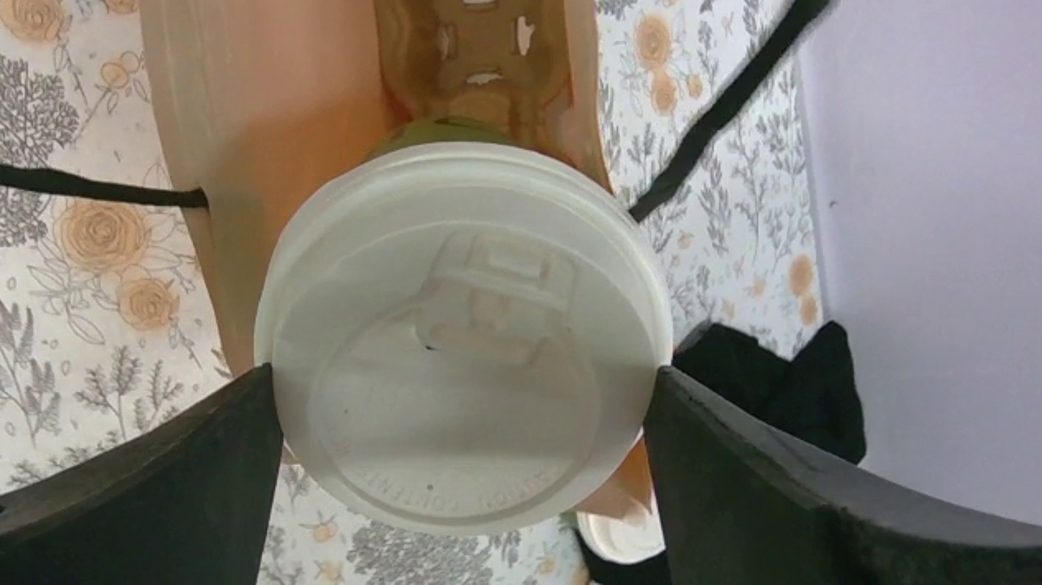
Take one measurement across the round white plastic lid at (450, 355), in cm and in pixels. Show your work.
Physical size ≈ 8.4 cm
Edges: (382, 519), (534, 154)
Size in pixels = √((534 − 382)² + (519 − 154)²) = 395 px
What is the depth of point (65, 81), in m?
0.338
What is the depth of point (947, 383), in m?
0.681
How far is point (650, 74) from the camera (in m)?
0.552
